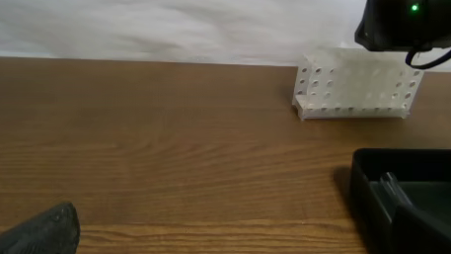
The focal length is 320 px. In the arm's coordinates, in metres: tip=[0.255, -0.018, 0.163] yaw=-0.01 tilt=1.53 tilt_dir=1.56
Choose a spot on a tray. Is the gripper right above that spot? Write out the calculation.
Tray: at (436, 160)
Spot straight below the gripper: below the image
Error right in the image ~ 0.235 m
Error up in the image ~ 0.225 m
Image right, in the arm's axes = (cos(yaw), sin(yaw)) = (cos(-0.01), sin(-0.01)) = (1.000, -0.010)
Image up, in the arm's axes = (-sin(yaw), cos(yaw)) = (0.010, 1.000)
Move = error right * image right + error up * image up = 0.235 * (1.000, -0.010) + 0.225 * (0.010, 1.000) = (0.237, 0.223) m
New position = tip + move = (0.255, -0.018) + (0.237, 0.223) = (0.492, 0.205) m
Distance to move = sqrt(0.237**2 + 0.223**2) = 0.325 m
Lined up (within 0.02 m)? 0.325 >= 0.02, so no
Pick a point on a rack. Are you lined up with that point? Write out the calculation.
Rack: at (357, 89)
Spot straight below the gripper: below the image
Error right in the image ~ 0.179 m
Error up in the image ~ 0.358 m
Image right, in the arm's axes = (cos(yaw), sin(yaw)) = (cos(-0.01), sin(-0.01)) = (1.000, -0.010)
Image up, in the arm's axes = (-sin(yaw), cos(yaw)) = (0.010, 1.000)
Move = error right * image right + error up * image up = 0.179 * (1.000, -0.010) + 0.358 * (0.010, 1.000) = (0.183, 0.356) m
New position = tip + move = (0.255, -0.018) + (0.183, 0.356) = (0.438, 0.338) m
Distance to move = sqrt(0.183**2 + 0.356**2) = 0.400 m
Lined up (within 0.02 m)? 0.400 >= 0.02, so no
